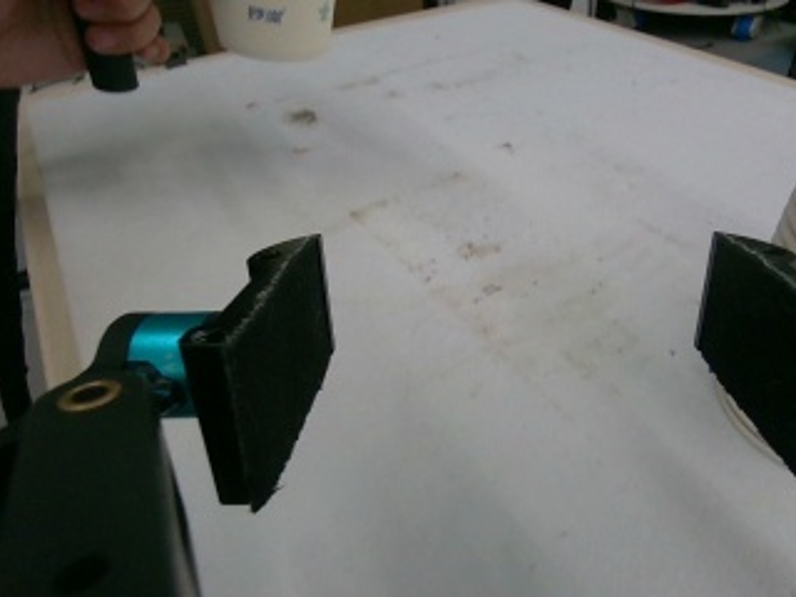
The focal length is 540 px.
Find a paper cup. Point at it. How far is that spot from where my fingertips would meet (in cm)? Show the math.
Where the fingertips would meet: pixel (515, 329), depth ~ 11.2 cm
Paper cup: pixel (272, 31), depth ~ 24.7 cm
Forward = object depth - fingertip depth = 24.7 - 11.2 = 13.5 cm
Right of the fingertips ~ -10.1 cm
Down from the fingertips ~ -12.9 cm
Straight-line distance = sqrt(forward**2 + right**2 + down**2) = sqrt(13.5**2 + (-10.1)**2 + (-12.9)**2) = 21.2 cm
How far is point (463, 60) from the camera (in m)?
0.48
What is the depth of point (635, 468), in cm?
18.2
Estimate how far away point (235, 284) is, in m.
0.26
